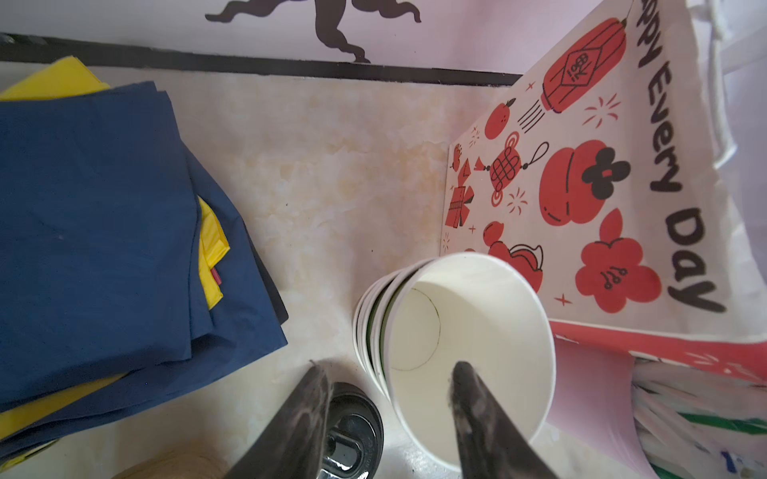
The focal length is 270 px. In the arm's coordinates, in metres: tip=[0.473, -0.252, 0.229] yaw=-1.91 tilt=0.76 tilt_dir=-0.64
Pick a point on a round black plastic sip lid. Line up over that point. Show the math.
Round black plastic sip lid: pixel (355, 426)
Going straight down, the gripper lands at: (331, 328)
Offset right in the picture ≈ 0.022 m
Offset up in the picture ≈ -0.077 m
Picture right, in the arm's axes = (cos(yaw), sin(yaw)) = (cos(-1.91), sin(-1.91)) = (-0.333, -0.943)
Picture up, in the arm's axes = (-sin(yaw), cos(yaw)) = (0.943, -0.333)
Move = offset right × picture right + offset up × picture up = 0.022 × (-0.333, -0.943) + (-0.077) × (0.943, -0.333) = (-0.080, 0.005) m
New position = tip + move = (0.473, -0.252) + (-0.080, 0.005) = (0.393, -0.247) m
Distance to move = √((-0.080)² + 0.005²) = 0.080 m
Lined up to begin with (within 0.02 m)? 0.080 ≥ 0.02, so no
